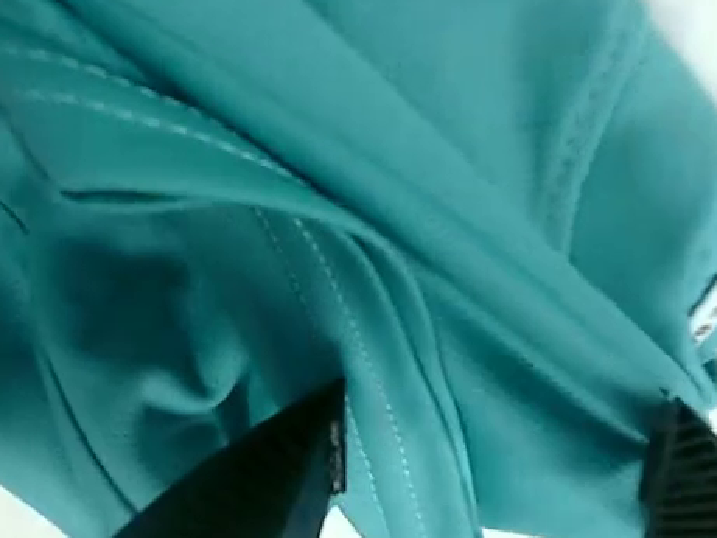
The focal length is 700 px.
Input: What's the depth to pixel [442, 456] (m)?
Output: 0.133 meters
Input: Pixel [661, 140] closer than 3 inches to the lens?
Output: no
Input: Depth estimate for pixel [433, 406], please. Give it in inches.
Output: 5.1 inches
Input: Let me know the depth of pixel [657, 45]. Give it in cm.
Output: 11.6 centimeters
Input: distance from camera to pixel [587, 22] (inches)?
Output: 4.4 inches
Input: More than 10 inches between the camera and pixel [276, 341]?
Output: no
